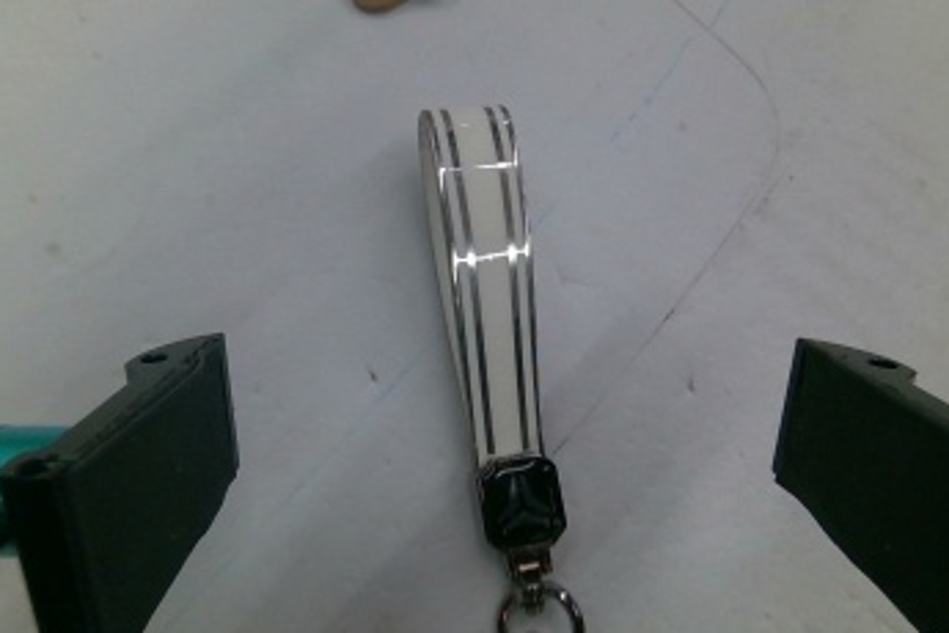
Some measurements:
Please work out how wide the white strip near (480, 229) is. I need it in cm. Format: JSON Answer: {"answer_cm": 1.8}
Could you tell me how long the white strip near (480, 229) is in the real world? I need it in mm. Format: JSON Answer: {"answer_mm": 69}
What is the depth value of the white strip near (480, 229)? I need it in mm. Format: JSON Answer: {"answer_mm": 117}
